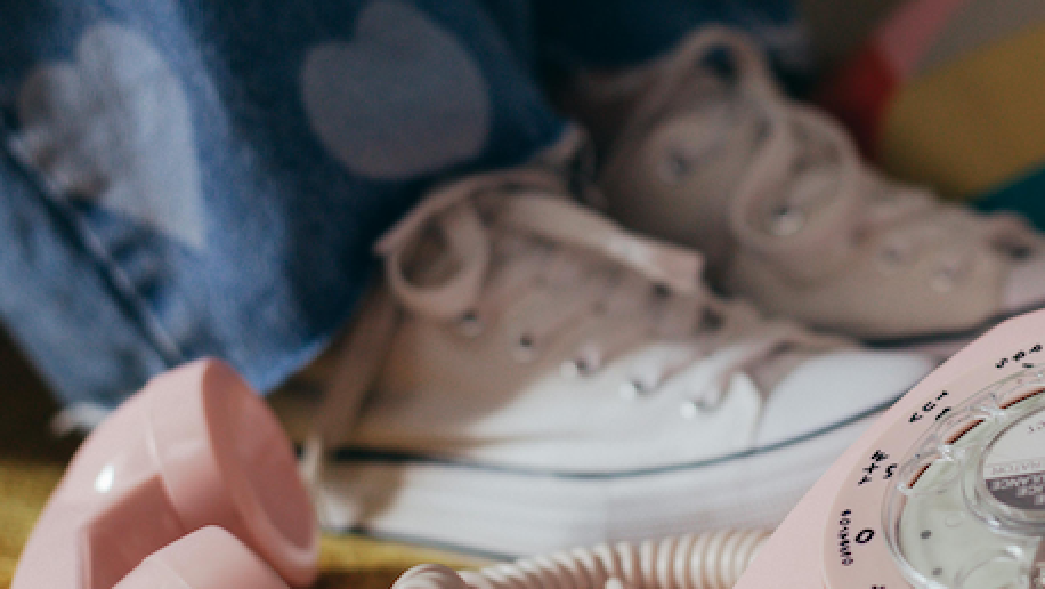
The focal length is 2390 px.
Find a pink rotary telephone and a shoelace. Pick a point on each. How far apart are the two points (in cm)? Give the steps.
Pink rotary telephone: pixel (993, 578), depth ≈ 52.0 cm
Shoelace: pixel (541, 297), depth ≈ 75.2 cm
Offset across the image ≈ 14.2 cm
Depth offset = 75.2 - 52.0 = 23.2 cm
Distance = √(offset across the image² + depth offset²) = √(14.2² + 23.2²) = 27.2 cm
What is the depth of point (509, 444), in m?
0.743
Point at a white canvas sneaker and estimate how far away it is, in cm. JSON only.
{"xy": [566, 384], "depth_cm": 74.0}
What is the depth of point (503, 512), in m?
0.731
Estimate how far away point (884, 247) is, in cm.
82.3
